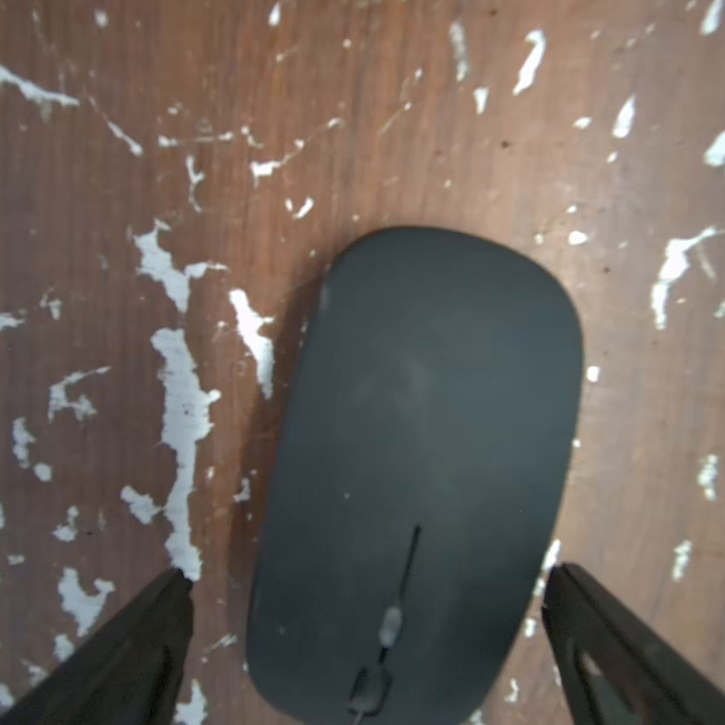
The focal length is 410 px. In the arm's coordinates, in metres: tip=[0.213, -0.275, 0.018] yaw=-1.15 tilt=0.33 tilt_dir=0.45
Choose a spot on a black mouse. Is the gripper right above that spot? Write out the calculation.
Black mouse: pixel (354, 638)
Where the gripper would land: (360, 587)
Offset right in the picture: about -0.001 m
Offset up in the picture: about 0.000 m
Picture right, in the arm's axes = (cos(yaw), sin(yaw)) = (cos(-1.15), sin(-1.15)) = (0.408, -0.913)
Picture up, in the arm's axes = (-sin(yaw), cos(yaw)) = (0.913, 0.408)
Move = offset right * picture right + offset up * picture up = -0.001 * (0.408, -0.913) + 0.000 * (0.913, 0.408) = (0.000, 0.001) m
New position = tip + move = (0.213, -0.275) + (0.000, 0.001) = (0.213, -0.274) m
Length of the move = sqrt(0.000^2 + 0.001^2) = 0.001 m
Lined up (within 0.02 m)? 0.001 < 0.02, so yes
